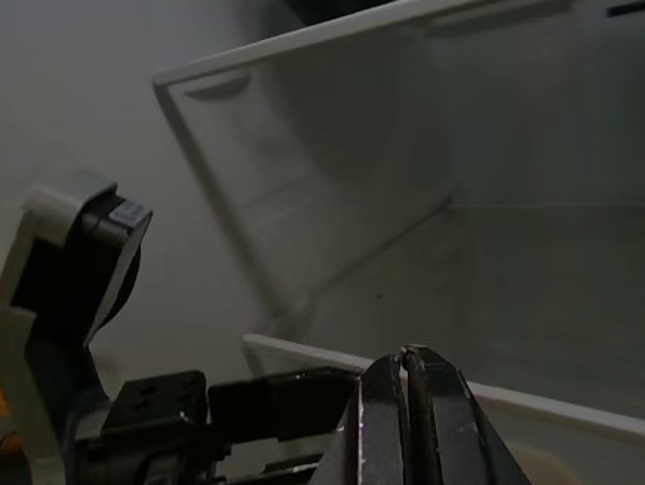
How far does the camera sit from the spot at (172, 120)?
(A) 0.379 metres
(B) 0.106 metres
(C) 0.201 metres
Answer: A
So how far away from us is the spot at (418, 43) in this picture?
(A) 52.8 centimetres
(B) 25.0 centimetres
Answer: A
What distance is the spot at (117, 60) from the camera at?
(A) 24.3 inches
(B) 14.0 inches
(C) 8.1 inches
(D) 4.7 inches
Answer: B
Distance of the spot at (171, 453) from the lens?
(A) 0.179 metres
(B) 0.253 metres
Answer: A
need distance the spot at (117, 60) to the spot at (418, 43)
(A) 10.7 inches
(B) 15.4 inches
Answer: A
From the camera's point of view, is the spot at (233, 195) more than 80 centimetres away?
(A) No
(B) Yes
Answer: A
